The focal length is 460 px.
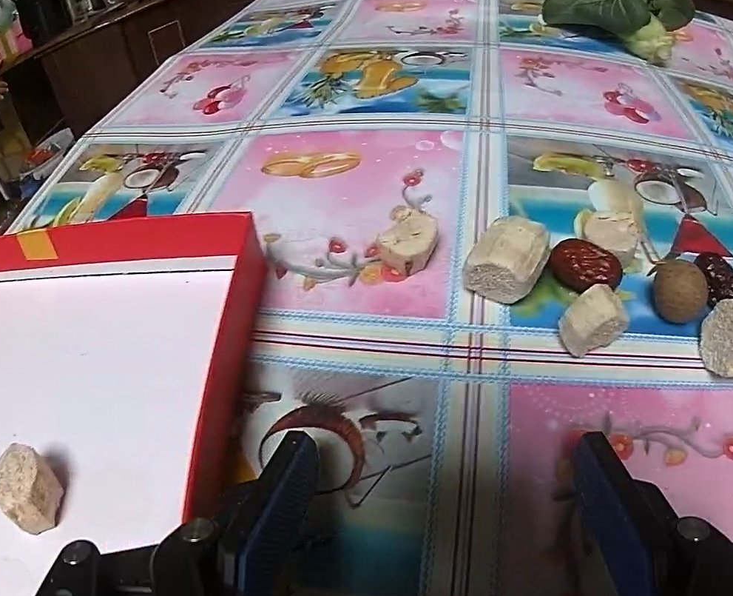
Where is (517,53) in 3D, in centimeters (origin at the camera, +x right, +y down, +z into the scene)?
(11.0, -19.5, 30.9)

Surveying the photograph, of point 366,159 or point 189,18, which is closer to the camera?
point 366,159

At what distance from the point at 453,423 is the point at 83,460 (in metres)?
0.127

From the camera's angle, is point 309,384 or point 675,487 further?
point 309,384

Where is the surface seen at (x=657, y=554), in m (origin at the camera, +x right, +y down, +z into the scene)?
(0.049, 0.045, 0.058)

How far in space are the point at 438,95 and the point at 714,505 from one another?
0.854 ft

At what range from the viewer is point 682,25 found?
298mm

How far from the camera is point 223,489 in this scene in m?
0.121

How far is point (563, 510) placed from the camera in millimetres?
108

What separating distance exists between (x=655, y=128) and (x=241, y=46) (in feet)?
1.178

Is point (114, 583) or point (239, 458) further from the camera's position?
point (239, 458)

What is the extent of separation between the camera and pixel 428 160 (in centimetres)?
21.8

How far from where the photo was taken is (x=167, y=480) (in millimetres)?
124

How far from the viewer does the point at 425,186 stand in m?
0.205

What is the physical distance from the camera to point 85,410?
14.1 centimetres

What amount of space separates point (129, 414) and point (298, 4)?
495 mm

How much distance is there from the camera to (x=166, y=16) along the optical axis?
1078 mm

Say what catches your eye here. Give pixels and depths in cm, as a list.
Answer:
- red tray (229, 336): 13.7 cm
